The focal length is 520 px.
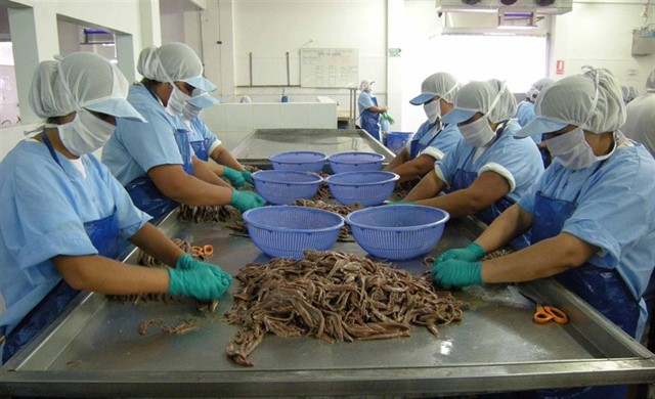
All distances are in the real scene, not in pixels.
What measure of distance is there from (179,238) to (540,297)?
1.68m

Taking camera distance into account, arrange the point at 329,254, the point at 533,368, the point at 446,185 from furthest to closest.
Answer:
1. the point at 446,185
2. the point at 329,254
3. the point at 533,368

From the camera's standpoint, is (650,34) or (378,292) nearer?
(378,292)

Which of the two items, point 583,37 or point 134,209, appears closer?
point 134,209

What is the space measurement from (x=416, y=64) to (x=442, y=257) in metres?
10.2

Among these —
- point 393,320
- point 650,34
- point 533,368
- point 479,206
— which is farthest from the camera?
point 650,34

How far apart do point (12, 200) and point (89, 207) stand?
0.27 meters

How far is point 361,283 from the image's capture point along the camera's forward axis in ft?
5.72

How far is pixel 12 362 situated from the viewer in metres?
1.36

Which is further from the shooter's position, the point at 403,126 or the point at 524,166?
the point at 403,126

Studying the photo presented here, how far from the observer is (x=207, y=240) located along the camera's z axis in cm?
257

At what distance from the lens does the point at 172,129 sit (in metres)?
2.84

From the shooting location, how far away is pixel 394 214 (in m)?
2.50

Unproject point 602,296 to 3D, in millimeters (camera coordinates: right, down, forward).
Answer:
(1027, 361, 1937)

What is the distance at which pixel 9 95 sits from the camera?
7246 millimetres

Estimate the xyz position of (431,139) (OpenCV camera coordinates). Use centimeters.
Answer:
(79, -46, 396)

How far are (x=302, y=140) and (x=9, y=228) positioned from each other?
15.2ft

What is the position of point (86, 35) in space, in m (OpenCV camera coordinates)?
(-4.18, -2.85, 8.98)

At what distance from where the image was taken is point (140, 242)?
2.12 meters

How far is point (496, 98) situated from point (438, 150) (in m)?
0.94

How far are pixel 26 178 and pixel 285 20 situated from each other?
1025 centimetres

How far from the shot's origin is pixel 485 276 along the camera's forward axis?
75.0 inches

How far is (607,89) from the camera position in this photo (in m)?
1.97
